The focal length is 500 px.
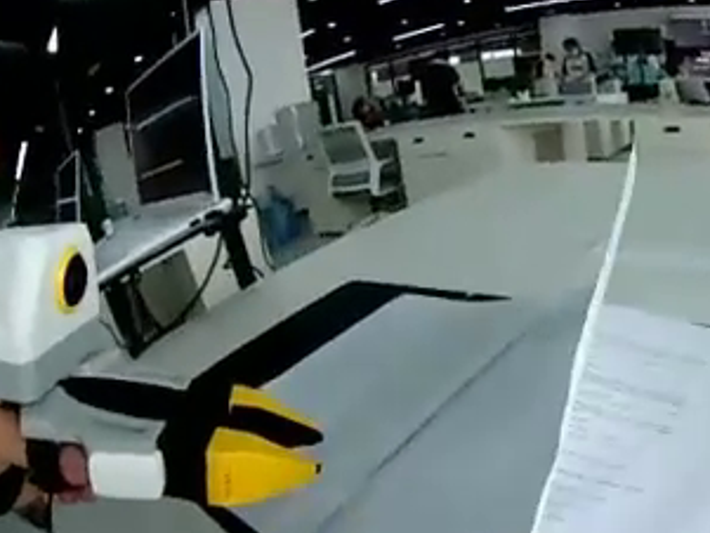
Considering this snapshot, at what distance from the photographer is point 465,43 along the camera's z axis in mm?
5640

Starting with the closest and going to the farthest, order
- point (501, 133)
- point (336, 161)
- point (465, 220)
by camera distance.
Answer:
point (465, 220) → point (501, 133) → point (336, 161)

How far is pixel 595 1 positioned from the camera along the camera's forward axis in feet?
17.006

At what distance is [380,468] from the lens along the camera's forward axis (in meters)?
0.267

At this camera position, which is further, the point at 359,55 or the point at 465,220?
the point at 359,55

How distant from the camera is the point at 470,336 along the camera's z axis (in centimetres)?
38.8

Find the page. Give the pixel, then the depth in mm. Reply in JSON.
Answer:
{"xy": [600, 343], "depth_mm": 313}

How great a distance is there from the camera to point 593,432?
0.775 feet

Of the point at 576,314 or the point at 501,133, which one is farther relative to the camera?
the point at 501,133

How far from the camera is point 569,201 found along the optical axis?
74.1 cm

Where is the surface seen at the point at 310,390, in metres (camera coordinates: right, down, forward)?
(-0.038, 0.097, 0.392)

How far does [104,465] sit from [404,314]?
348 mm

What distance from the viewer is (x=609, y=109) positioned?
258.9 cm

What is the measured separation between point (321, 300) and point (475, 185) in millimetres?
567

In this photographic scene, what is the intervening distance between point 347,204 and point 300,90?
1.747 meters

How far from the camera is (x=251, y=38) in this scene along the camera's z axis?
4314 millimetres

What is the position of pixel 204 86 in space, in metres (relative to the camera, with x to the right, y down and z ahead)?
(-0.214, -0.240, 0.618)

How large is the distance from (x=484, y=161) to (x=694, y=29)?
324.6cm
